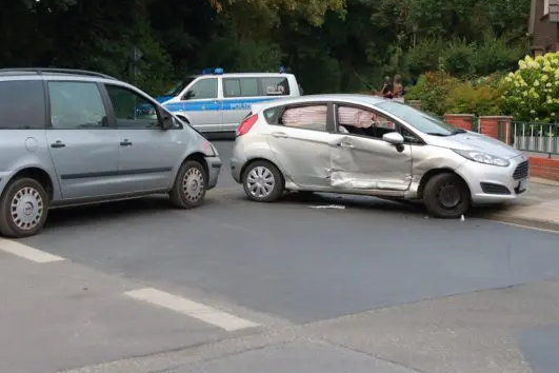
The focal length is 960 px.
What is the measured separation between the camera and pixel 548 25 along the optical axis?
3175cm

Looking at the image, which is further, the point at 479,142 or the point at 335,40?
the point at 335,40

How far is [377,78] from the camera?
62.7 m

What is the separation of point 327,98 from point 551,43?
19.7 m

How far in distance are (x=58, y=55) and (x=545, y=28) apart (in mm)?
16116

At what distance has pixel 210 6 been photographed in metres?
34.9

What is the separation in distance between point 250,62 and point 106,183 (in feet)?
94.9

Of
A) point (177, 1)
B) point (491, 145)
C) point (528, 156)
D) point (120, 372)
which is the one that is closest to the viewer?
point (120, 372)

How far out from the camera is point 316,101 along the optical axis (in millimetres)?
13678

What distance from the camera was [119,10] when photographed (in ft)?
97.9

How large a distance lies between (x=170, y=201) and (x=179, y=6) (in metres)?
22.2

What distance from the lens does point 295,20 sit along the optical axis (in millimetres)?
46588

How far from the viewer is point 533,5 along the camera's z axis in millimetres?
35142

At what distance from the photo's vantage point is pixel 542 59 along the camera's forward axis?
20292 millimetres

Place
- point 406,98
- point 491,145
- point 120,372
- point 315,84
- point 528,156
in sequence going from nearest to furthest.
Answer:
point 120,372 → point 491,145 → point 528,156 → point 406,98 → point 315,84

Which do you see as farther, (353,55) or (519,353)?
(353,55)

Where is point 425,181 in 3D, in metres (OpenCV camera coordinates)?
(1.95, -0.06, 12.82)

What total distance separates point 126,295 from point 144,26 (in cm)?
2478

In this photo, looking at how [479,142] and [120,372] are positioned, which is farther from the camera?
[479,142]

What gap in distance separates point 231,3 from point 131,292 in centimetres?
2459

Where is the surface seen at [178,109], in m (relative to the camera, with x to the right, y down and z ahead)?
(-2.67, -2.04, 25.10)

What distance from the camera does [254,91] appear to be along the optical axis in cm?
2601

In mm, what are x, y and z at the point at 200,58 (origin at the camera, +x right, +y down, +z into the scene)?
(-2959, -4795, 35635)
